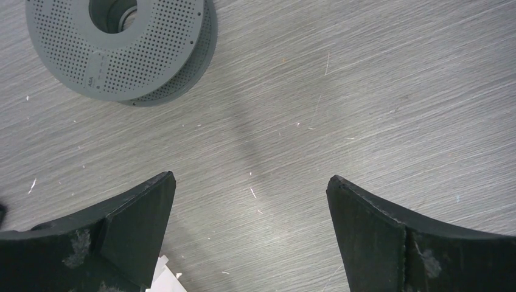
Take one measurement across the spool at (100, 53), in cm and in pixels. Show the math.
Real span ≈ 19.4 cm
Opposite edges: (38, 53), (213, 53)
Span in pixels = 213 - 38 = 175 px
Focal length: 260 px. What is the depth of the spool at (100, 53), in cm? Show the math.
Distance from the camera = focal length × real span / span in pixels = 260 × 19.4 / 175 = 28.8 cm
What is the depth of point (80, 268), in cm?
7.1
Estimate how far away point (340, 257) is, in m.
0.335
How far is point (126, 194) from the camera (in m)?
0.111
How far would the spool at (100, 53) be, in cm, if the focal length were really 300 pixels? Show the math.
Distance from the camera = focal length × real span / span in pixels = 300 × 19.4 / 175 = 33.3 cm
